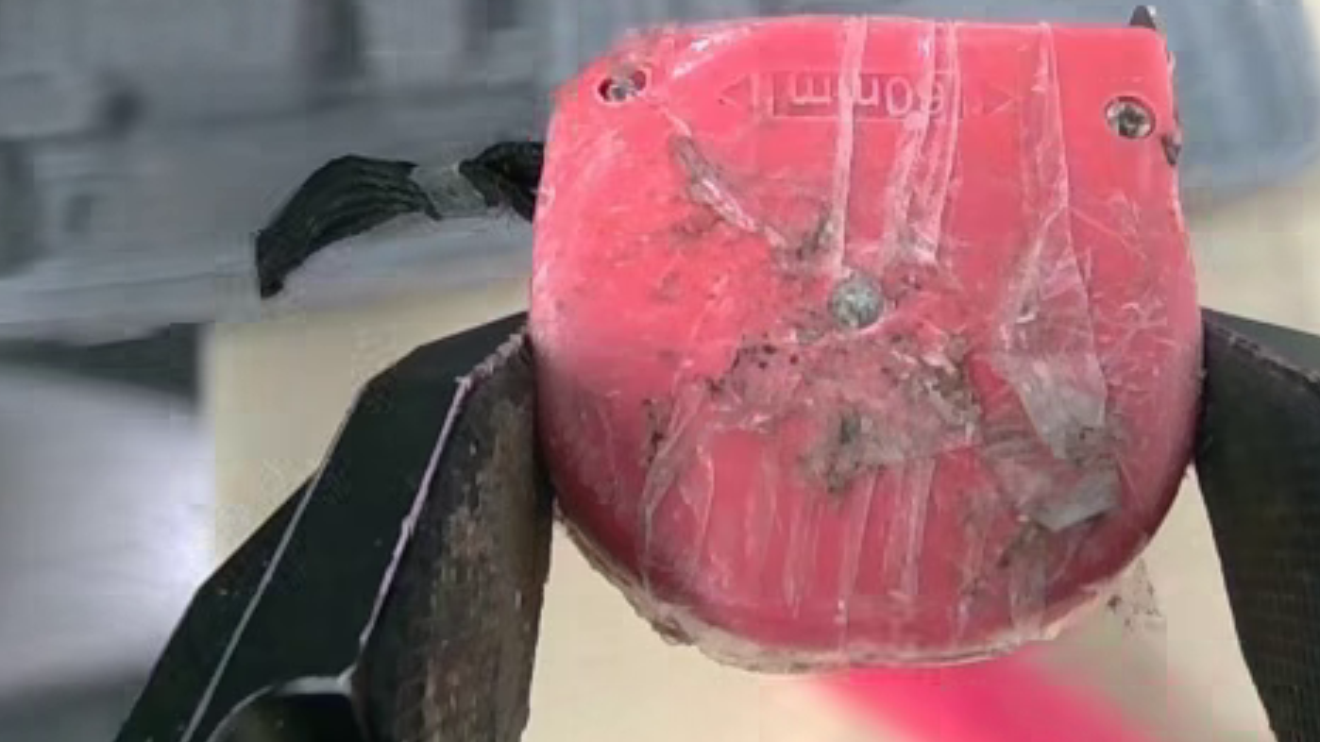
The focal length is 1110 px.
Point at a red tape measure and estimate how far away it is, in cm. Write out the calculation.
Location: (862, 335)
Edges: (533, 342), (1199, 342)
Span in pixels = 1199 - 533 = 666 px
True span: about 5.5 cm
Distance from the camera = focal length * true span / span in pixels = 1110 * 5.5 / 666 = 9.2 cm
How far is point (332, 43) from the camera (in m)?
0.190
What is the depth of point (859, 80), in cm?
9.6
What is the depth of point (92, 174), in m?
0.179
